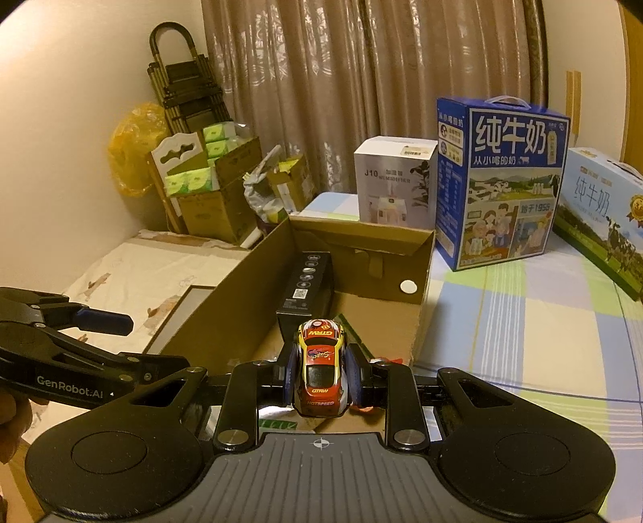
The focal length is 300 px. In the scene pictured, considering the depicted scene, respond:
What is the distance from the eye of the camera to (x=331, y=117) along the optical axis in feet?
4.822

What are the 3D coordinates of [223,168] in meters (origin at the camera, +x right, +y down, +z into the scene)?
(-0.395, -0.438, 1.103)

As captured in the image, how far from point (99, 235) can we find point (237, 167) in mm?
873

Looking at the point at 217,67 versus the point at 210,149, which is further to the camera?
the point at 217,67

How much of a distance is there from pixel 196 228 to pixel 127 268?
1.297ft

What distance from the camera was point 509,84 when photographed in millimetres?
935

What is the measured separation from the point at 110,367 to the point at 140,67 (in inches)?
73.26

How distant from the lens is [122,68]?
1063mm

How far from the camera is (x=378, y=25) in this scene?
3.339 ft

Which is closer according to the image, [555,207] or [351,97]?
[555,207]

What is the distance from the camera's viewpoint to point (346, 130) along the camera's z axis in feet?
4.940

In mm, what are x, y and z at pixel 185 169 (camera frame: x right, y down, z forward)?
(-637, -505, 1237)

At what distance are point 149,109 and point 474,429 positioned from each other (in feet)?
5.691

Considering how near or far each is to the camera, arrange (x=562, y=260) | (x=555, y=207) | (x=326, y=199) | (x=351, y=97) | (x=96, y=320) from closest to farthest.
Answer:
(x=96, y=320) < (x=555, y=207) < (x=562, y=260) < (x=326, y=199) < (x=351, y=97)

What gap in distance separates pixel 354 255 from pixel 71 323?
14.02 inches

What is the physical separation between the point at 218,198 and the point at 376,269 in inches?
35.89

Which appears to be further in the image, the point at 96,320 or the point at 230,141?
the point at 230,141

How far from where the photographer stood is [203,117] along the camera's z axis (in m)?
1.609

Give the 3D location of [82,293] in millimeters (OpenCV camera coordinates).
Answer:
(-1152, 73, 1105)

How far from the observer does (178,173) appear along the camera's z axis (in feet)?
3.923

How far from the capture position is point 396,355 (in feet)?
1.225

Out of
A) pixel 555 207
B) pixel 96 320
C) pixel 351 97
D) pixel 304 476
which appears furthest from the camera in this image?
pixel 351 97

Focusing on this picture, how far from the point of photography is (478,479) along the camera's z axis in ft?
0.133
